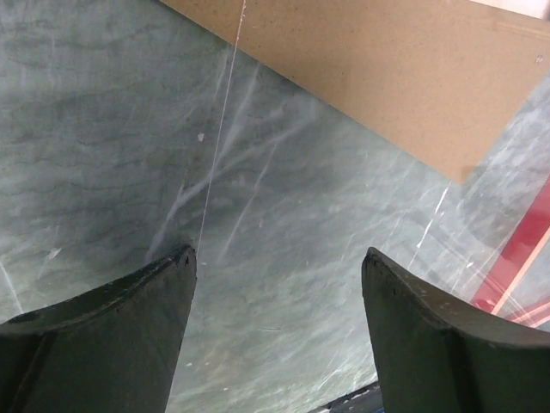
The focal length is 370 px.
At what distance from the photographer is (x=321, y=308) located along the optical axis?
0.740ft

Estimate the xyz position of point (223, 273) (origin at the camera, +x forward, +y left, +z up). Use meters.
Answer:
(0.168, 0.023, -0.030)

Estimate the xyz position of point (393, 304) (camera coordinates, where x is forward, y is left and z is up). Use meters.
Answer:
(0.099, -0.032, -0.027)

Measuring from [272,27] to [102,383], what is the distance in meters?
0.105

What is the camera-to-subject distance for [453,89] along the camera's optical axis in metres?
0.168

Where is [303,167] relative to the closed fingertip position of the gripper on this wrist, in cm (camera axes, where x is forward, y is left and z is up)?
(0.7, -1.1, 3.5)

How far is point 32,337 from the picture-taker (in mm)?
58

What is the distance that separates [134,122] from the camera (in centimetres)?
11.5

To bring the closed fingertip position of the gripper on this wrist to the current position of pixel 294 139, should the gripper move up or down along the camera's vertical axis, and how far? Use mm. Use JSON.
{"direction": "up", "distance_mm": 45}

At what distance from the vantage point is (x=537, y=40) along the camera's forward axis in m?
0.176

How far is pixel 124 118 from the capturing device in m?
0.113

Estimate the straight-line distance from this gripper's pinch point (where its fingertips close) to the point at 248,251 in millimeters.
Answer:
24

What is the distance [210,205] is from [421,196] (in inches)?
5.02

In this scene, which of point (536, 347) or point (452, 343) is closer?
point (536, 347)

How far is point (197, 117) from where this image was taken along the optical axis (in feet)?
0.404

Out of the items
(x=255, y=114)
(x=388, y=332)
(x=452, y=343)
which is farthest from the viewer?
(x=255, y=114)

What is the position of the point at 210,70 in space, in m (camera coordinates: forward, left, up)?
(0.116, 0.020, 0.042)

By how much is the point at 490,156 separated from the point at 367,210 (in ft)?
0.314

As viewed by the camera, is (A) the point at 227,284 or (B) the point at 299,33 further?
(A) the point at 227,284

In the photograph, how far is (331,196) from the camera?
17.4 centimetres

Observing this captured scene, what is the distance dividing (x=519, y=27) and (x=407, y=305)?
0.155 m

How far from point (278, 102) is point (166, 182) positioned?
0.049 meters

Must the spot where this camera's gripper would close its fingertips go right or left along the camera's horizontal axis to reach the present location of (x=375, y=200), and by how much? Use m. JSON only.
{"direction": "right", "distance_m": 0.051}

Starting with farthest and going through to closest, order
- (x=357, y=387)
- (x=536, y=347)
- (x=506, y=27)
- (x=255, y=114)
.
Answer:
(x=357, y=387)
(x=506, y=27)
(x=255, y=114)
(x=536, y=347)

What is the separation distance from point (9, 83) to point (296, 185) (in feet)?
0.334

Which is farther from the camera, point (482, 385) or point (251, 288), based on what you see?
point (251, 288)

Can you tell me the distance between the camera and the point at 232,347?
20.3cm
